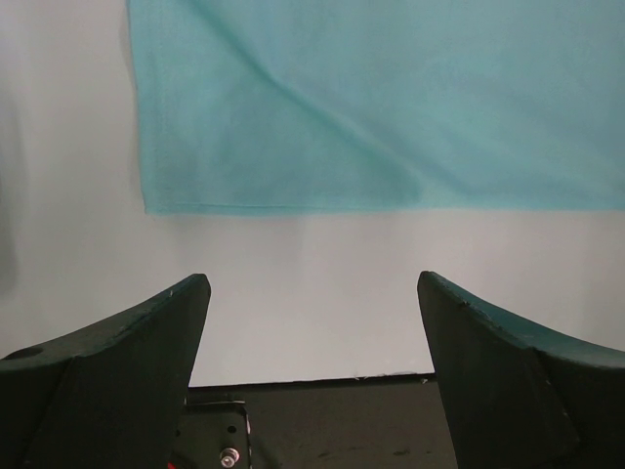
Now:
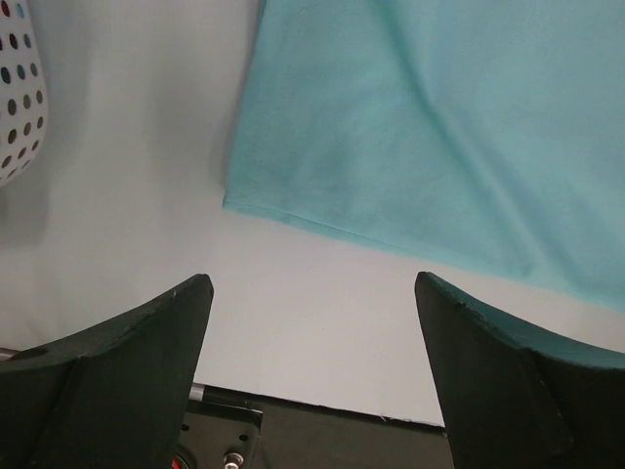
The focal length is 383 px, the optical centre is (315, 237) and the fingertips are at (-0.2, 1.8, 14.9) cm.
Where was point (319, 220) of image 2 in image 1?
[229, 203]
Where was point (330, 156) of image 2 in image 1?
[220, 149]
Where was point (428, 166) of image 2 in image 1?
[300, 134]
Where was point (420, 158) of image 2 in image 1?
[292, 129]
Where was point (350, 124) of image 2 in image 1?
[227, 120]
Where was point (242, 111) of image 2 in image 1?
[141, 133]
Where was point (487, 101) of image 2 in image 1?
[326, 68]
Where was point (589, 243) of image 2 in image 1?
[464, 159]
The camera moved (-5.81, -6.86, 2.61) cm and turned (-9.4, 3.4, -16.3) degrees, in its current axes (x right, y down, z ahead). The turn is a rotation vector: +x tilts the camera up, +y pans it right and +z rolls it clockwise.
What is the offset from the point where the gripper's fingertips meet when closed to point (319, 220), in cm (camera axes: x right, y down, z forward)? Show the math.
In image 1: (229, 203)
Lens distortion: small
Corrected for the turn = (229, 203) rotated by (9.4, -3.4, 16.3) degrees = (225, 110)
Parallax in y = 110 - 220 = -110 px
Pixels from centre = 110 - 237 = -127 px
Depth = (focal length * move down - pixels from centre * move ahead) / parallax = (383 * (-6.86) - (-127) * 2.61) / (-110) = (-2627.38 - (-331.47)) / (-110) = -2295.91 / (-110) = 20.9 cm
Right of the camera = (x - centre x) * depth / focal length = (319 - 315) * 20.9 / 383 = 0.2 cm
Down from the camera = (y - centre y) * depth / focal length = (220 - 237) * 20.9 / 383 = -0.9 cm
From the fingertips = (right, down, depth) - fingertips = (0.2, -0.9, 20.9) - (-0.2, 1.8, 14.9) = (0.4, -2.7, 6.0) cm
Is that point where the fingertips would close? no
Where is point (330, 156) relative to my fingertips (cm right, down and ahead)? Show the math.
In image 1: (220, 149)
Lens distortion: small
Corrected for the turn = (220, 149) rotated by (9.4, -3.4, 16.3) degrees = (230, 50)
Parallax in y = 50 - 156 = -106 px
Pixels from centre = 50 - 237 = -187 px
Depth = (focal length * move down - pixels from centre * move ahead) / parallax = (383 * (-6.86) - (-187) * 2.61) / (-106) = (-2627.38 - (-488.07)) / (-106) = -2139.31 / (-106) = 20.2 cm
Right of the camera = (x - centre x) * depth / focal length = (330 - 315) * 20.2 / 383 = 0.8 cm
Down from the camera = (y - centre y) * depth / focal length = (156 - 237) * 20.2 / 383 = -4.3 cm
From the fingertips = (right, down, depth) - fingertips = (0.8, -4.3, 20.2) - (-0.2, 1.8, 14.9) = (1.0, -6.1, 5.3) cm
Is that point where the fingertips would close? no
